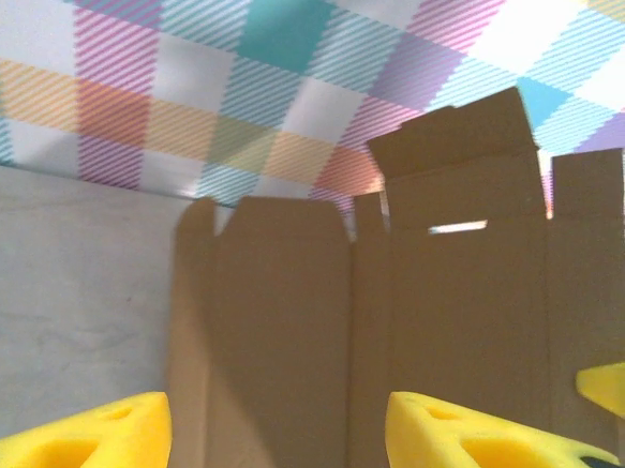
the box at pixel (293,351) z distance from camera (centimetres): 34.1
L/R offset to the box at pixel (293,351) (centimetres): 1.4 right
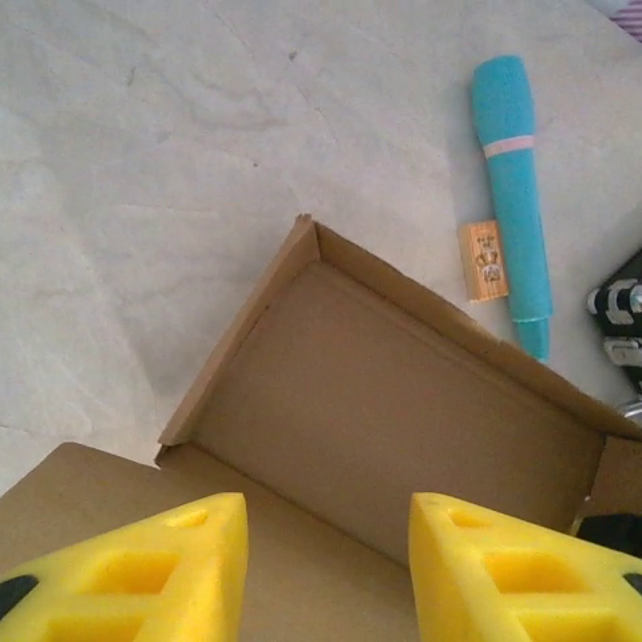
the small tan wooden block at pixel (483,261) z distance from camera (centimetres): 41.1
L/R offset to the small tan wooden block at pixel (483,261) (centimetres): 12.4 right
